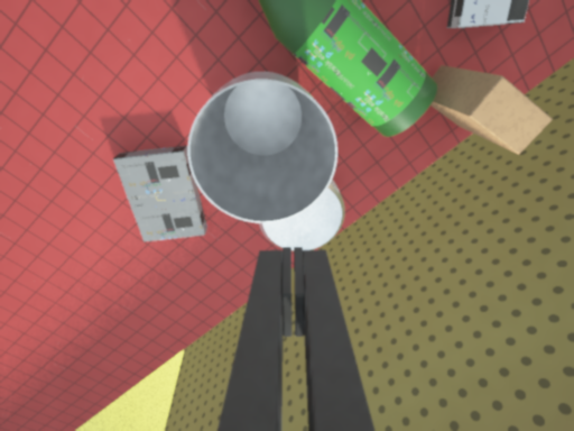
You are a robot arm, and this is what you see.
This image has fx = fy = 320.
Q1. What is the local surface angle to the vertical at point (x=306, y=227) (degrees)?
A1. 90

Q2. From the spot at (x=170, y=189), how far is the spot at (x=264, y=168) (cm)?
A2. 9.2

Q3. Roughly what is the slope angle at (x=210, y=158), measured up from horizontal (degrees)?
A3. 87

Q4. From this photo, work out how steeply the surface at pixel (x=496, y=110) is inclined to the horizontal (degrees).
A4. 0

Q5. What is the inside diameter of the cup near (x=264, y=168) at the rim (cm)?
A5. 8.9

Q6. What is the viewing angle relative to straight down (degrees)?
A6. 30

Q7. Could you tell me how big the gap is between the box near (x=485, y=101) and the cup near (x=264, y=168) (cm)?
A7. 9.8

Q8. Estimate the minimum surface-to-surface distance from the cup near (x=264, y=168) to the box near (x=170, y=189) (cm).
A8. 3.7

